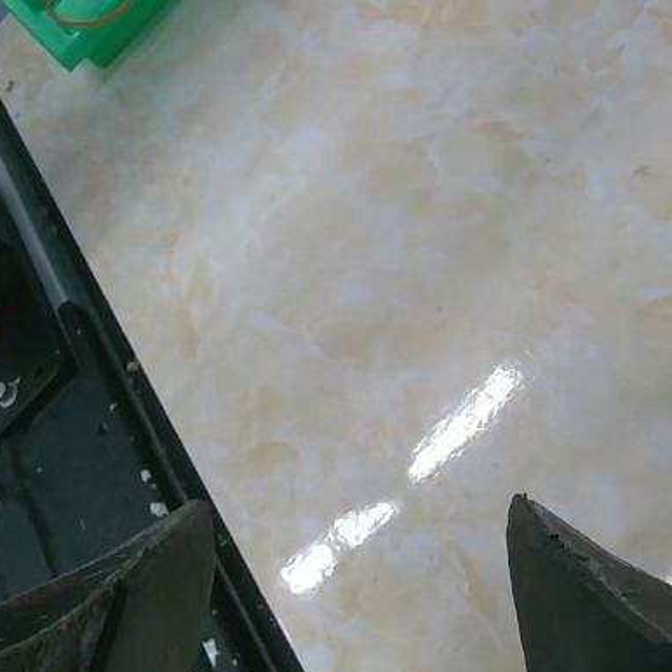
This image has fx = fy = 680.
(1) Fingertips: closer than 90 cm to the green tray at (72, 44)?
Solution: yes
